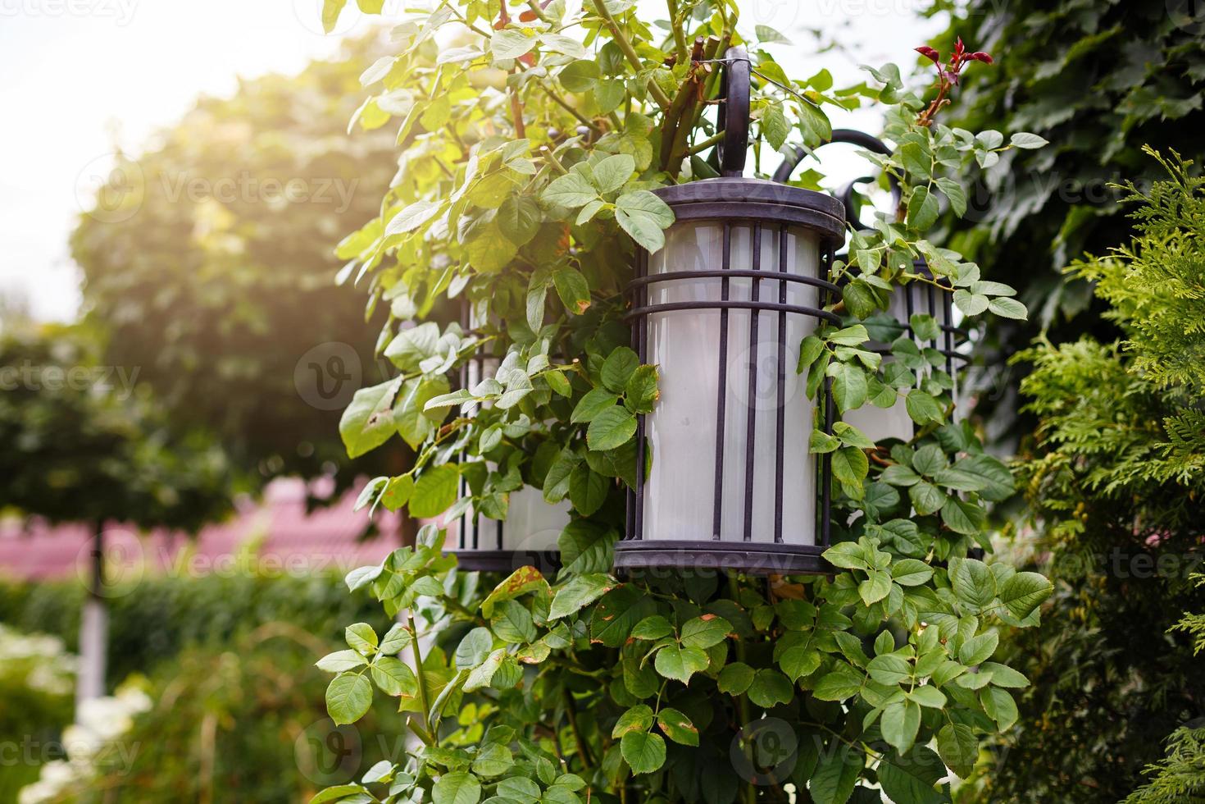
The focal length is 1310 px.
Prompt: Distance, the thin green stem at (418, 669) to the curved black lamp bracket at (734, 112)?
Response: ~21.8 inches.

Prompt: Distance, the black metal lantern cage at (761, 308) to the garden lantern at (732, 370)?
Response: ~2.1 inches.

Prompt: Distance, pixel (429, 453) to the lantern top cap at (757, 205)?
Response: ~15.1 inches.

